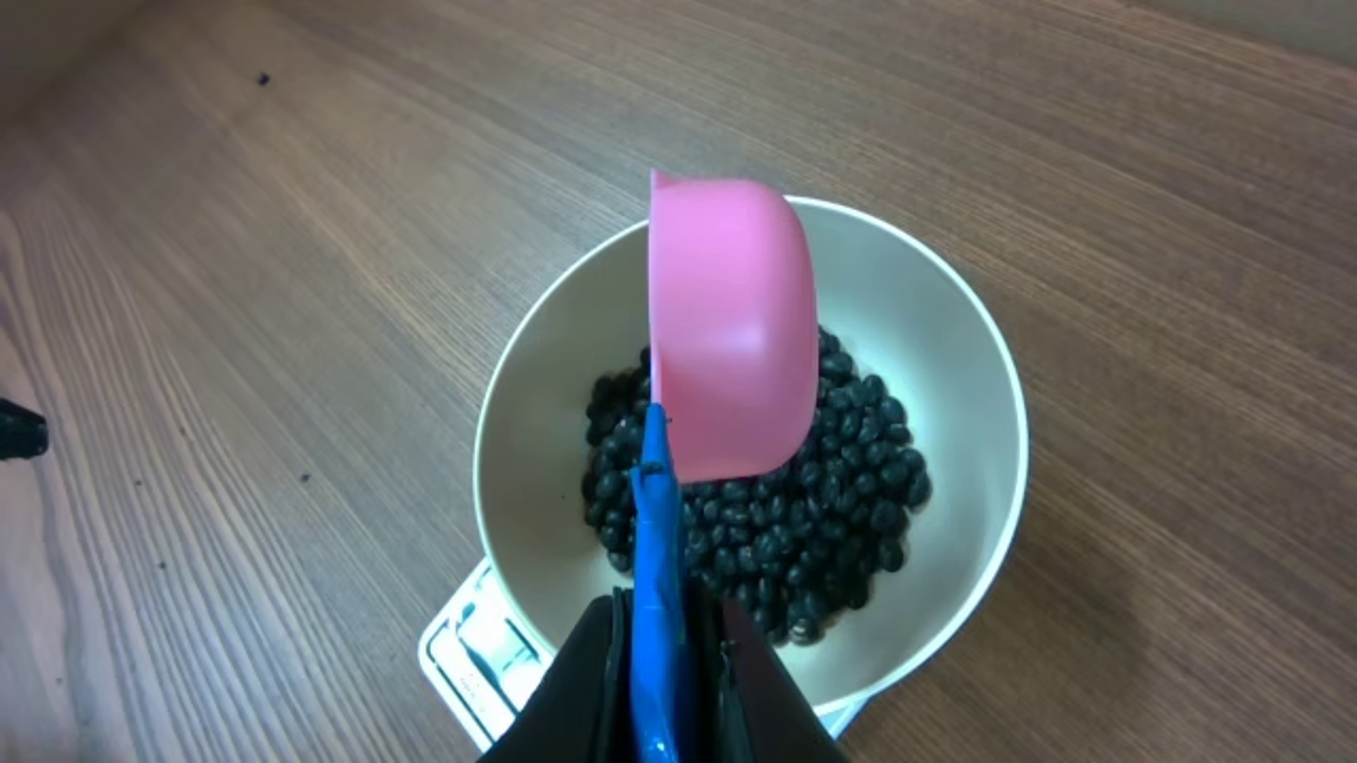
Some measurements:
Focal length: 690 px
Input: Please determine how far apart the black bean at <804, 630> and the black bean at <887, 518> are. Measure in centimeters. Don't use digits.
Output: Five centimetres.
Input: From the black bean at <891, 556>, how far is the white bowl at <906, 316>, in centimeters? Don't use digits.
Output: Eight centimetres.
